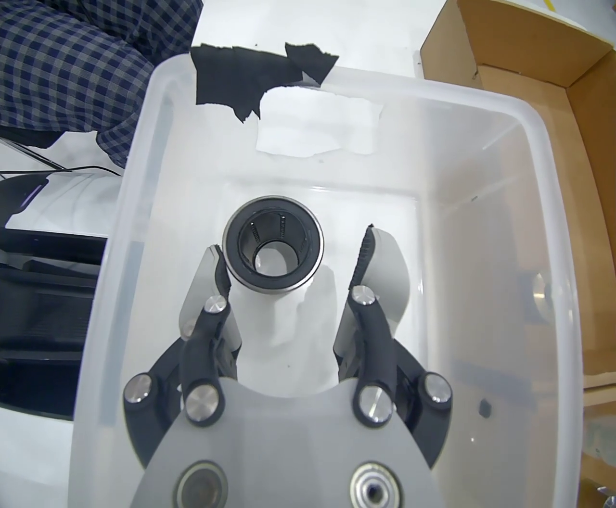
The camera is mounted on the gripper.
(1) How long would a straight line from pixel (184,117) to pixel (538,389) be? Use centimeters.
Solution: Best guess: 21.9 cm.
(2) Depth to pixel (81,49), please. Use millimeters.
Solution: The depth is 285 mm.
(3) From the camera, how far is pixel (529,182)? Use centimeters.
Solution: Approximately 11.2 cm.
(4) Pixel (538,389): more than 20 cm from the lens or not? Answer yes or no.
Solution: No
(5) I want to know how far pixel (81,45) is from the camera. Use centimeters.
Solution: 28.5 cm from the camera.
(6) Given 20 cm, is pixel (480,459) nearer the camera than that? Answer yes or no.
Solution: Yes
